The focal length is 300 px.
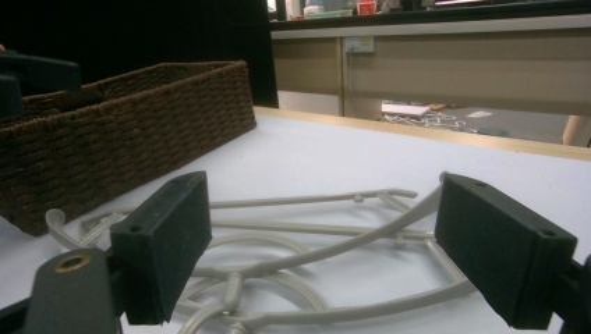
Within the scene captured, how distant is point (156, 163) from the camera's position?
1.445 ft

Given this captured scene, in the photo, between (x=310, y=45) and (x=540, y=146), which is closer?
(x=540, y=146)

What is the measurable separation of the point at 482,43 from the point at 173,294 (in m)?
1.64

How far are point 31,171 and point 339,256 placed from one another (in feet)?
1.14

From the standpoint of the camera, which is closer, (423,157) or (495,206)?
(495,206)

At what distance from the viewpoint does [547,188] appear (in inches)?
12.74

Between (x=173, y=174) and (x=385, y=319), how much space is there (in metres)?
0.36

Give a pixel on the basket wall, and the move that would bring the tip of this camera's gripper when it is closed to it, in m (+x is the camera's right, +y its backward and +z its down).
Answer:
(127, 132), offset (-0.232, -0.289, -0.052)

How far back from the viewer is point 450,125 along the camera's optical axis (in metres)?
2.10

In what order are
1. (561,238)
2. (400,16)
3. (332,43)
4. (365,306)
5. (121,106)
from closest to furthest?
(561,238) < (365,306) < (121,106) < (400,16) < (332,43)

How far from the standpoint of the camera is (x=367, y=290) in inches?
9.33

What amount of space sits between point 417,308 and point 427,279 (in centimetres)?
3.6

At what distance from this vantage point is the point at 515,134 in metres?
1.89

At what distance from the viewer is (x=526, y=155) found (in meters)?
0.39

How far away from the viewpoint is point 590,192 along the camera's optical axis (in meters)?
0.31

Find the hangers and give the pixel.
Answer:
[318, 252]

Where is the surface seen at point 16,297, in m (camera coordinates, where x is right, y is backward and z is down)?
(-0.254, -0.275, 0.119)

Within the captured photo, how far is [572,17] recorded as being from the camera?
3.719 ft

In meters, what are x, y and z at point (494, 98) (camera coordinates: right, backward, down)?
(0.959, -1.449, -0.331)
